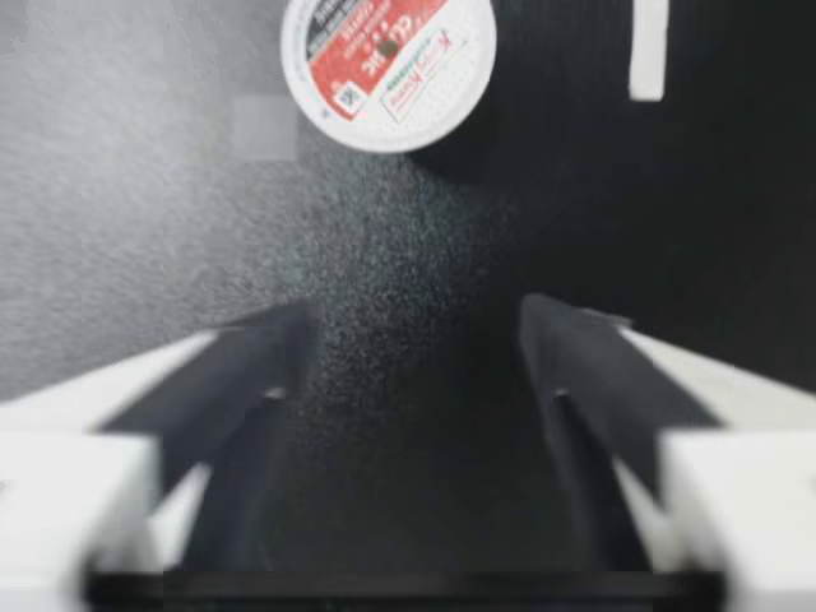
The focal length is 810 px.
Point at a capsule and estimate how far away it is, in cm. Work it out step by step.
Location: (389, 65)
Edge pixels: (286, 76), (490, 76)
Size in pixels = 490 - 286 = 204 px
True size ≈ 4.8 cm
Depth = focal length × true size / size in pixels = 810 × 4.8 / 204 = 19.1 cm
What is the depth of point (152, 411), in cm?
7.6
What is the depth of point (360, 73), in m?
0.194
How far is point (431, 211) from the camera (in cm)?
22.7
